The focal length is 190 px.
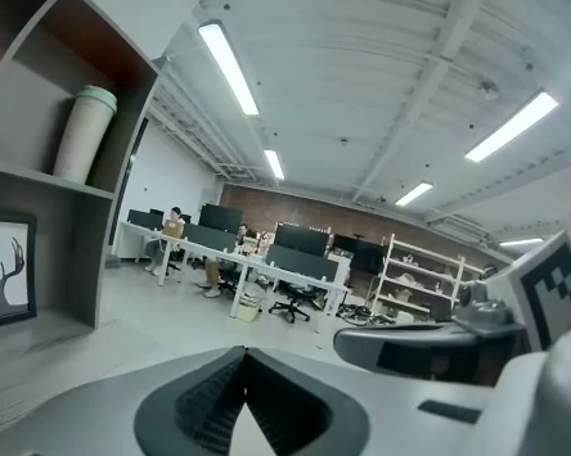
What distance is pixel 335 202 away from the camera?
5.043 metres

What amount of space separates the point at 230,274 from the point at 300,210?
9.222 feet

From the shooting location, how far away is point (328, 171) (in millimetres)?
4232

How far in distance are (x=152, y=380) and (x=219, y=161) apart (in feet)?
16.434

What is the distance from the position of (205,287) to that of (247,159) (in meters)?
3.012

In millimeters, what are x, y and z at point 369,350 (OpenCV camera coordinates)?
(64, 84, 123)

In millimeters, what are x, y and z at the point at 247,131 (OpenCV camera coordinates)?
(-618, -1743, 3318)

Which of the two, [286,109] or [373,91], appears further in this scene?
[286,109]

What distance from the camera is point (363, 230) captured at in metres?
4.944

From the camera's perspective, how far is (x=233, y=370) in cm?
7.7

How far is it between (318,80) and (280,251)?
2.013 m

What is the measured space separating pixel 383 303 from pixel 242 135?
472.4 cm

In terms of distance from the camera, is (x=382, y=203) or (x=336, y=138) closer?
(x=336, y=138)

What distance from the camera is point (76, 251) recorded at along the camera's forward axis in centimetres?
26.0

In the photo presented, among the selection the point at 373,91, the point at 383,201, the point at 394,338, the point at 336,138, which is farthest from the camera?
the point at 383,201

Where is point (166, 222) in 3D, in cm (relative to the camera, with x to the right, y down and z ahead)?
(-167.4, -11.0, 243.9)

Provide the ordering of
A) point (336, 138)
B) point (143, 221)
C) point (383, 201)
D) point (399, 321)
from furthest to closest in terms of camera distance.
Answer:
point (383, 201)
point (399, 321)
point (336, 138)
point (143, 221)

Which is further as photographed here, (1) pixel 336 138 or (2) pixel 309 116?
(1) pixel 336 138

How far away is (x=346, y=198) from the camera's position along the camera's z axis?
507.9 cm

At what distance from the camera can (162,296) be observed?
81.27 inches

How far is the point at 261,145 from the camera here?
11.198 feet

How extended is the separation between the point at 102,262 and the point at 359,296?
5.184 meters

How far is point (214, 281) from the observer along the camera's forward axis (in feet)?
9.273
